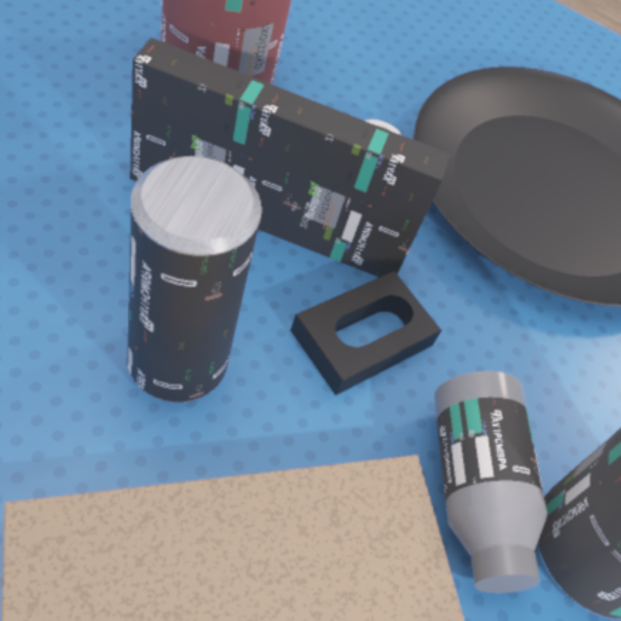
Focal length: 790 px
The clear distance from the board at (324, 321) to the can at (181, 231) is 4.1 centimetres.
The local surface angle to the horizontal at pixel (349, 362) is 0 degrees.
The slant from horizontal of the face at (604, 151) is 2 degrees.
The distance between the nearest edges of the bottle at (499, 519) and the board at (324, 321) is 3.1 centimetres.
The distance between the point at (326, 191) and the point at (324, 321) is 7.4 centimetres.
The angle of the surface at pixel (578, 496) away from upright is 0 degrees.
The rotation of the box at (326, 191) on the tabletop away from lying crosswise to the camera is 19 degrees.
